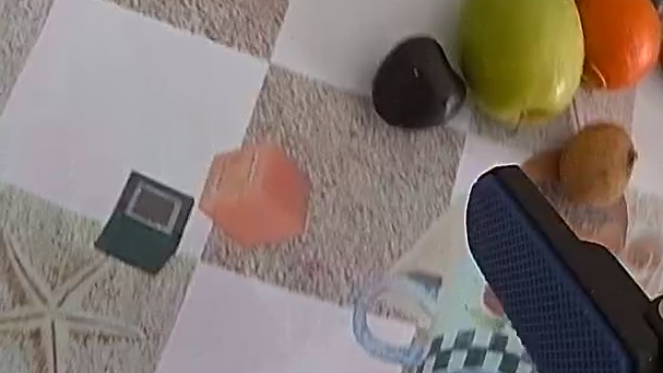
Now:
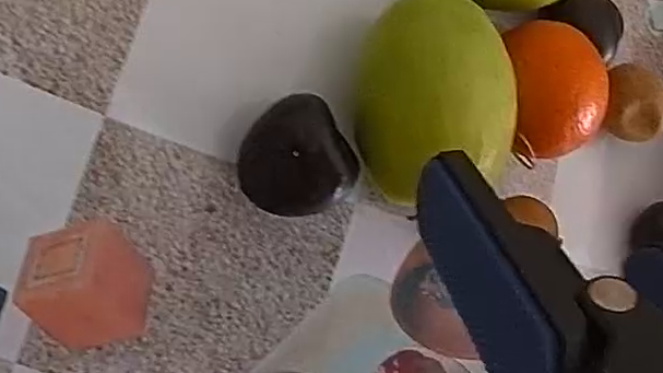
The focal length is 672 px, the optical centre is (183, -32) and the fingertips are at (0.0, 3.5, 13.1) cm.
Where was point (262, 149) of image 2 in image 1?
[390, 76]
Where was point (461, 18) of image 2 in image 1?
out of view
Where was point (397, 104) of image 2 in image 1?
[490, 41]
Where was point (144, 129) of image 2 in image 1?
[300, 72]
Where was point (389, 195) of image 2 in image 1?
[491, 111]
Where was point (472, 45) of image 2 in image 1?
out of view
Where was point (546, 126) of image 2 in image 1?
[610, 57]
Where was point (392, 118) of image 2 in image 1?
[488, 52]
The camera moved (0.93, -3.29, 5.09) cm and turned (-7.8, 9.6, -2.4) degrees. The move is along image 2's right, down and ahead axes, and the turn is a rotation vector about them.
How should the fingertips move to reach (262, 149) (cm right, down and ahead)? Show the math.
Match in image 1: (390, 76)
Lens distortion: small
Corrected for the turn = (390, 76) rotated by (7.8, -9.6, 2.4) degrees = (267, -13)
Parallax in y = -13 - 149 = -162 px
Pixels from centre = -13 - (-32) = 19 px
Depth = (focal length * move down - pixels from centre * move ahead) / parallax = (672 * (-3.29) - 19 * 5.09) / (-162) = (-2210.88 - 96.71) / (-162) = -2307.59 / (-162) = 14.2 cm
Right of the camera = (x - centre x) * depth / focal length = (262 - 183) * 14.2 / 672 = 1.7 cm
Down from the camera = (y - centre y) * depth / focal length = (149 - (-32)) * 14.2 / 672 = 3.8 cm
Offset = (right, down, depth) - fingertips = (1.7, 3.8, 14.2) - (0.0, 3.5, 13.1) = (1.7, 0.3, 1.1) cm
Between the fingers? maybe
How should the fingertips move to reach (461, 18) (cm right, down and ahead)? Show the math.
Match in image 1: out of view, so can't triangulate
Depth: about 14.2 cm
Right of the camera: about 6.3 cm
Down from the camera: about 1.1 cm
Offset = (right, down, depth) - fingertips = (6.3, 1.1, 14.2) - (0.0, 3.5, 13.1) = (6.3, -2.4, 1.1) cm
Between the fingers? no
